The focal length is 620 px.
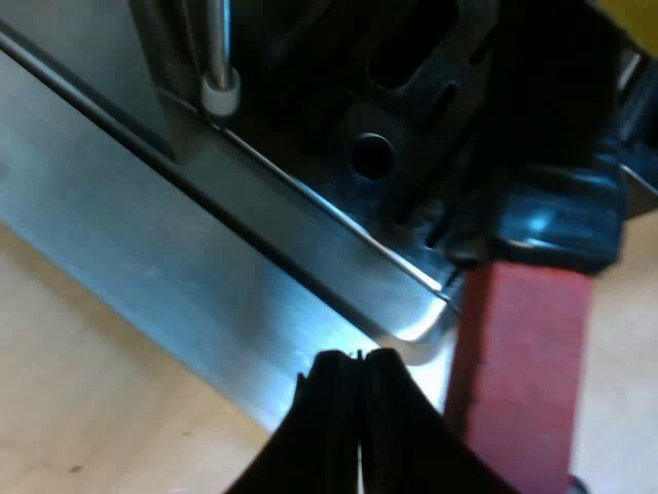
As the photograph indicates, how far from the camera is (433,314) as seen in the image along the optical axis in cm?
24.7

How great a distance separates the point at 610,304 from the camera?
322mm

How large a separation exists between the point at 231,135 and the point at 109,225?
0.06m

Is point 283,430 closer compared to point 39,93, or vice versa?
point 283,430

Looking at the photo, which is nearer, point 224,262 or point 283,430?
point 283,430

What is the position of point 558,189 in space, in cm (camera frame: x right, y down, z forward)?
(4.2, -1.4, 12.0)

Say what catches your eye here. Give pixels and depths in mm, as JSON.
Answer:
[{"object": "espresso machine", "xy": [206, 257], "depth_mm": 239}]

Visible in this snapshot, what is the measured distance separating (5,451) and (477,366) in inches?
8.75

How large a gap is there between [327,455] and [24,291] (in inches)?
9.24

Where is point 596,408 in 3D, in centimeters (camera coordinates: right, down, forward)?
(12.8, 7.2, 31.0)

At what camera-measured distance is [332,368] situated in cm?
10.6

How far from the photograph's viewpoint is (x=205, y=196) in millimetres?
245

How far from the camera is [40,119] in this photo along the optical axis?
0.24 m

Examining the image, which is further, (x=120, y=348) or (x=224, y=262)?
(x=120, y=348)

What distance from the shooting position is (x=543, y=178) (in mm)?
121

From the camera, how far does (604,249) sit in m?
0.12

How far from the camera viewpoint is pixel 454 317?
25.2 cm

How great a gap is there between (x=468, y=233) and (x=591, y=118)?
3.2 centimetres
